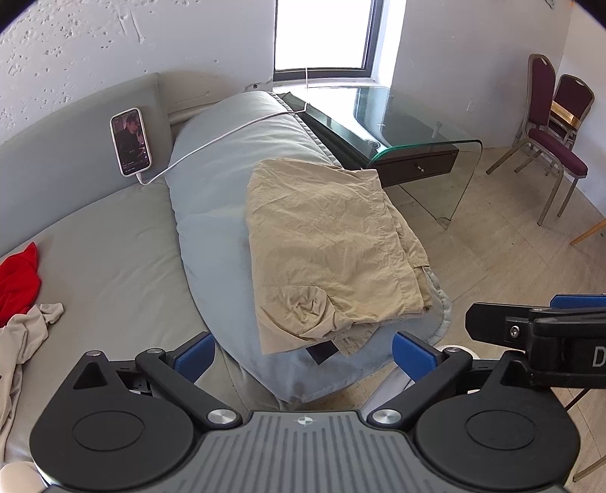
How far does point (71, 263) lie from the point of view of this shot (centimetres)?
Estimated at 42.5 cm.
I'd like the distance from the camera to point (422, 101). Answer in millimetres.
Around 1130 mm.
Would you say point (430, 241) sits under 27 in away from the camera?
no
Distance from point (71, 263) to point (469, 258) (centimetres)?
About 128.2 cm, straight-line.
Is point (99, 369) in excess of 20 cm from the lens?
no
